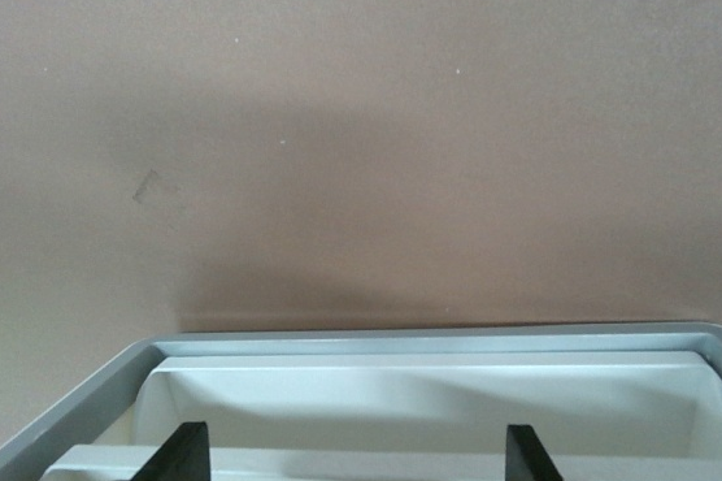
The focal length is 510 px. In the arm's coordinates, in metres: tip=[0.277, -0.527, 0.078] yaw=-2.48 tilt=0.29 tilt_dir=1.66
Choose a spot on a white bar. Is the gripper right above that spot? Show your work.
White bar: pixel (399, 466)
Spot straight below the gripper: (392, 344)
Offset right in the image ≈ 0.013 m
Offset up in the image ≈ -0.005 m
Image right, in the arm's axes = (cos(yaw), sin(yaw)) = (cos(-2.48), sin(-2.48)) = (-0.789, -0.614)
Image up, in the arm's axes = (-sin(yaw), cos(yaw)) = (0.614, -0.789)
Move = offset right × image right + offset up × image up = 0.013 × (-0.789, -0.614) + (-0.005) × (0.614, -0.789) = (-0.013, -0.004) m
New position = tip + move = (0.277, -0.527) + (-0.013, -0.004) = (0.264, -0.531) m
Length of the move = √((-0.013)² + (-0.004)²) = 0.014 m
Lined up (within 0.02 m)? 0.014 < 0.02, so yes
